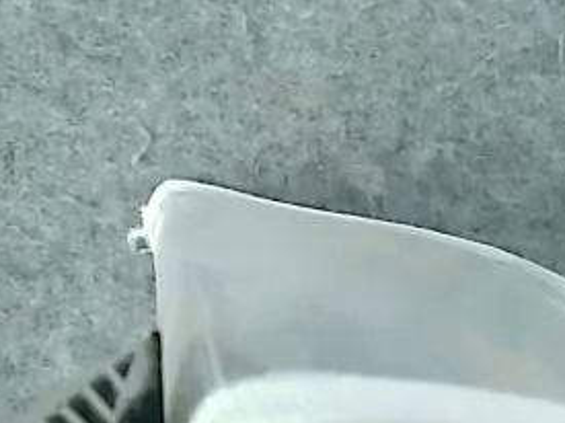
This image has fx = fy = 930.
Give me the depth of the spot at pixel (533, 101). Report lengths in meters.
Roughly 0.312 m
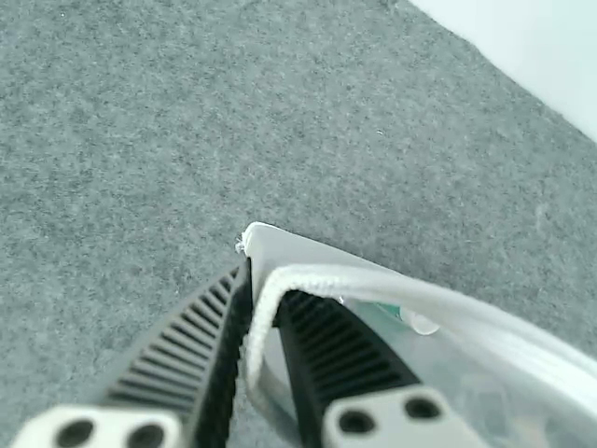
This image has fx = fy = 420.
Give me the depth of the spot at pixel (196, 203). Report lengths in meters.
Roughly 0.295 m
